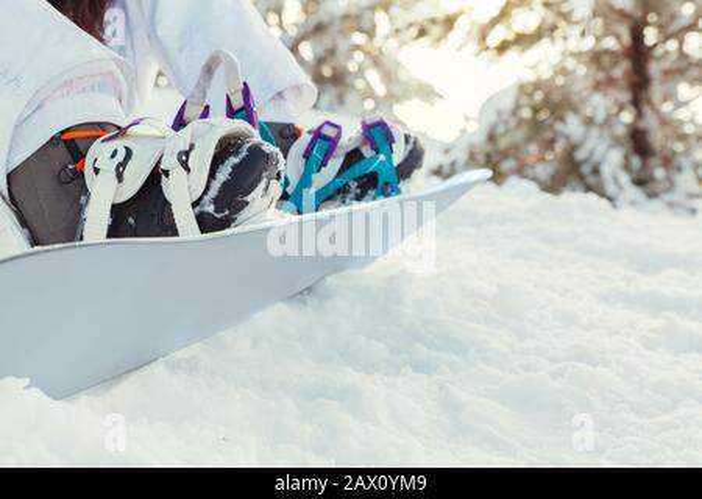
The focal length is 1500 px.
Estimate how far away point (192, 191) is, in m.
1.610
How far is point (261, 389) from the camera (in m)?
1.606
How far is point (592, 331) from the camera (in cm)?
187.4
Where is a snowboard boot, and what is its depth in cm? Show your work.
Pixel: (345, 162)
Edges: (286, 170), (423, 155)
Size in the image = sqrt((423 - 286)**2 + (170 - 155)**2) = 138 px
Real size ~ 18.0 cm
Depth = focal length * real size / size in the image = 1500 * 18.0 / 138 = 195.7 cm
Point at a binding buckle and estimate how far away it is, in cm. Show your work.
Pixel: (242, 106)
Edges: (236, 92), (255, 128)
Size in the image = sqrt((255 - 236)**2 + (128 - 92)**2) = 41 px
Real size ~ 5.0 cm
Depth = focal length * real size / size in the image = 1500 * 5.0 / 41 = 182.9 cm
